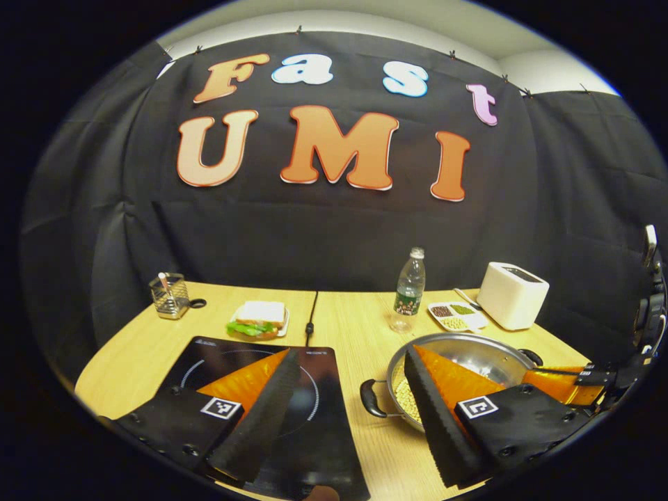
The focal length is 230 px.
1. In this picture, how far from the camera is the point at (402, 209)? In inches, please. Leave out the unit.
28.9
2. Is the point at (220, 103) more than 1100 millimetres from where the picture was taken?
no
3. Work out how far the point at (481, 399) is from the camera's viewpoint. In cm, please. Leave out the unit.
6.2
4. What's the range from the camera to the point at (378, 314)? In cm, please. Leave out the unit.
60.3
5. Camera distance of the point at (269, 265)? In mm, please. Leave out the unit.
750
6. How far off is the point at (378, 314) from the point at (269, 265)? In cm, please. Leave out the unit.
40.7
